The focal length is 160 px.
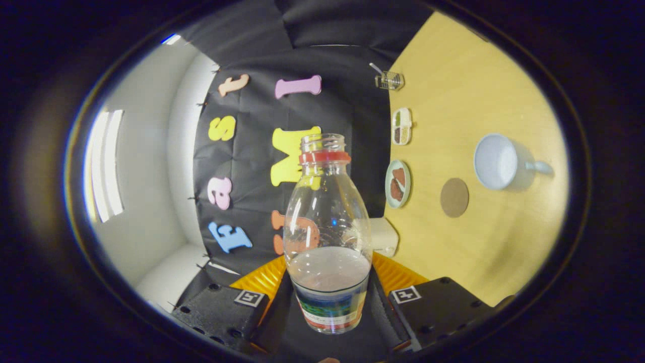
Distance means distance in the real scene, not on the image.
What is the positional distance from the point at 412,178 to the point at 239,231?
1107 mm

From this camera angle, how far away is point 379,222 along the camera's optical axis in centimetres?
65.4

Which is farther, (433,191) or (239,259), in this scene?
(239,259)

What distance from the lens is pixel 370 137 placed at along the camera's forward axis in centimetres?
78.4

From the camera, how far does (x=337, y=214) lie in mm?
89

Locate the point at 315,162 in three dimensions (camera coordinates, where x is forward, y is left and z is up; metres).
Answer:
(0.092, 0.007, 0.016)

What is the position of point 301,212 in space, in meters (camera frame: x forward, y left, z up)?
(0.091, 0.014, -0.015)

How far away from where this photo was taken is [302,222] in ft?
0.29

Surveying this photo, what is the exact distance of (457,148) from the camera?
0.27m

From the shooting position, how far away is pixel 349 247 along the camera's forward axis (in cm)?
8.8

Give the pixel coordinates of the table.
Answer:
(484, 252)

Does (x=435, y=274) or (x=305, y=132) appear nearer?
(x=435, y=274)

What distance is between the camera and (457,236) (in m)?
0.26

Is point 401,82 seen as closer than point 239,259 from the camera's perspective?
Yes

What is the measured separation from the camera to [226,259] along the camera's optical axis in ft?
3.41

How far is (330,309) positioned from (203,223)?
1439 millimetres

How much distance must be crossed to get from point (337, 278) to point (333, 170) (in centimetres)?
7.3

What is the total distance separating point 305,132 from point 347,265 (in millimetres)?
856
